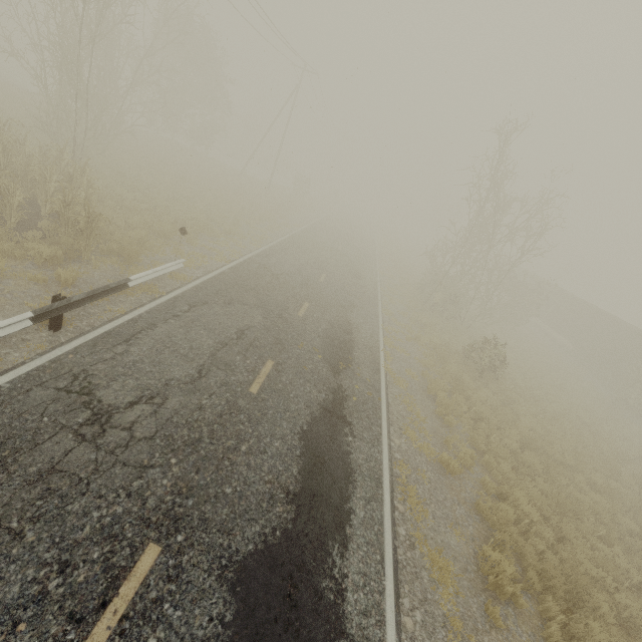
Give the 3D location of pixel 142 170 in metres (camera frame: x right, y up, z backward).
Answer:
(-11.10, 9.41, -20.02)

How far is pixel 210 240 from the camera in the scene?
15492 millimetres

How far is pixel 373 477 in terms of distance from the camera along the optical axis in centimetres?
713

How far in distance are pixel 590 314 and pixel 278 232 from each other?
29.7 metres

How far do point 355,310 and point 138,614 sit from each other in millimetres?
13101

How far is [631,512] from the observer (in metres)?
10.7

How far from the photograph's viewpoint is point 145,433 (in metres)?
5.52

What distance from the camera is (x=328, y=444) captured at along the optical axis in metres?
7.27

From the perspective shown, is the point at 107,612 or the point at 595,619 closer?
the point at 107,612

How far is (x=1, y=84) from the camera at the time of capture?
2108cm

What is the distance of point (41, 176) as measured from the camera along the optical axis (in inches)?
409

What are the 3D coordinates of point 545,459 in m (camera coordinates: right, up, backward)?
(8.00, -4.96, -11.45)

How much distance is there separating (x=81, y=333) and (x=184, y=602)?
5.68m

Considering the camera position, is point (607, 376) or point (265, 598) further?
point (607, 376)

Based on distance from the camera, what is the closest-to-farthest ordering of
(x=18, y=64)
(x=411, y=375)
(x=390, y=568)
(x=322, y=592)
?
(x=322, y=592) < (x=390, y=568) < (x=411, y=375) < (x=18, y=64)

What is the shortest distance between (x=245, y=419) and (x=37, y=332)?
4.62 meters

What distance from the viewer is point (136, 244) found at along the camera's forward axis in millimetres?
11516

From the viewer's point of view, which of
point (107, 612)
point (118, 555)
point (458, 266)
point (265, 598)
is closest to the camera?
point (107, 612)

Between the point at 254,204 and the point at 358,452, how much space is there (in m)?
23.3

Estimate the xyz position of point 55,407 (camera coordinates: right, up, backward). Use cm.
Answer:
(-435, -142, -526)

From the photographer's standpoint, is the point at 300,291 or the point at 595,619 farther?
the point at 300,291

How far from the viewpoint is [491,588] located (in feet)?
20.6
